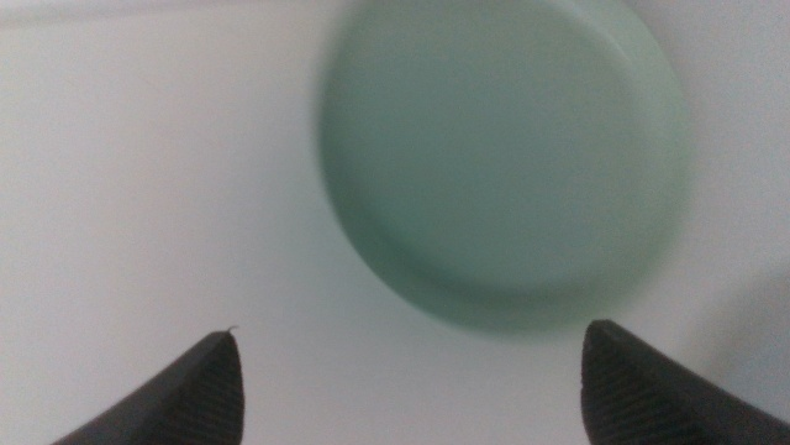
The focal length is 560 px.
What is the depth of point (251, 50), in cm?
28.0
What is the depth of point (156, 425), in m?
0.081
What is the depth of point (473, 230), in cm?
28.0
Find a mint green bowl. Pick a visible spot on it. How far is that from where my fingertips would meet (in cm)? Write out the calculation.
Where the fingertips would meet: at (413, 368), depth ≈ 11.9 cm
Mint green bowl: at (500, 153), depth ≈ 28.8 cm
Forward = object depth − fingertip depth = 28.8 − 11.9 = 16.9 cm
Right of the fingertips ≈ 5.0 cm
Down from the fingertips ≈ -6.7 cm
Straight-line distance = √(forward² + right² + down²) = √(16.9² + 5.0² + (-6.7)²) = 18.9 cm
